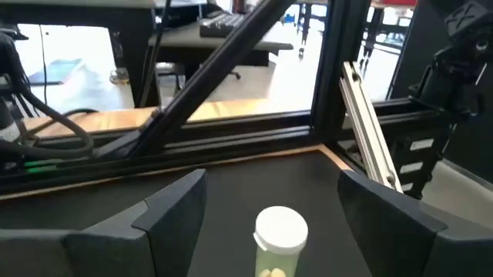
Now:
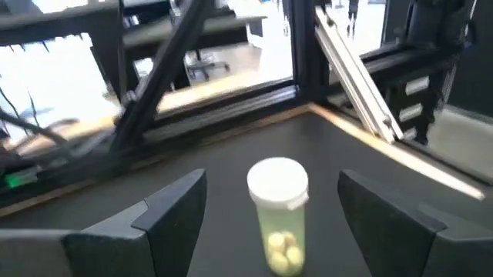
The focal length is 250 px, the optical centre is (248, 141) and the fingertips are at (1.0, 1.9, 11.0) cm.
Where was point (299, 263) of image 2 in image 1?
out of view
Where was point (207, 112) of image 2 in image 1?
[224, 131]
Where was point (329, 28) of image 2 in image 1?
[353, 81]
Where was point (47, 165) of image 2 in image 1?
[68, 159]
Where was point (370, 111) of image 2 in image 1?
[376, 163]
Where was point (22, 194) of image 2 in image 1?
[38, 180]
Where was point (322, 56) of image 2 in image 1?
[341, 102]
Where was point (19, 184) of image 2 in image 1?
[38, 171]
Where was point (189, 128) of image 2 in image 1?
[206, 146]
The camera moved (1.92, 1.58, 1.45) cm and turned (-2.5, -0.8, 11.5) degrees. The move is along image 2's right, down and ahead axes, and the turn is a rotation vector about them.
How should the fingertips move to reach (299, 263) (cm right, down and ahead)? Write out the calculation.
Same point in image 1: out of view, so can't triangulate
Depth by eye: about 12.9 cm
Right of the camera = (x - centre x) * depth / focal length = (299 - 248) * 12.9 / 250 = 2.6 cm
Down from the camera = (y - centre y) * depth / focal length = (263 - 141) * 12.9 / 250 = 6.3 cm
Offset = (right, down, depth) - fingertips = (2.6, 6.3, 12.9) - (1.0, 1.9, 11.0) = (1.6, 4.4, 1.9) cm
If I closed now, would that point be between the fingertips? no
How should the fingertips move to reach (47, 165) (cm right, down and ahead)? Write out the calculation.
Same point in image 1: (68, 159)
Lens distortion: small
With the camera's turn undone = (68, 159) rotated by (2.5, 0.8, -11.5) degrees = (80, 183)
Parallax in x = 80 - 47 = 33 px
Pixels from centre = 80 - 248 = -168 px
Depth = (focal length * move right - pixels from centre * move ahead) / parallax = (250 * 1.92 - (-168) * 1.45) / 33 = (480 - (-243.6)) / 33 = 723.6 / 33 = 21.9 cm
Right of the camera: about -17.9 cm
Down from the camera: about 2.2 cm
Offset = (right, down, depth) - fingertips = (-17.9, 2.2, 21.9) - (1.0, 1.9, 11.0) = (-18.9, 0.3, 10.9) cm
If I closed now, would that point be between the fingertips? no
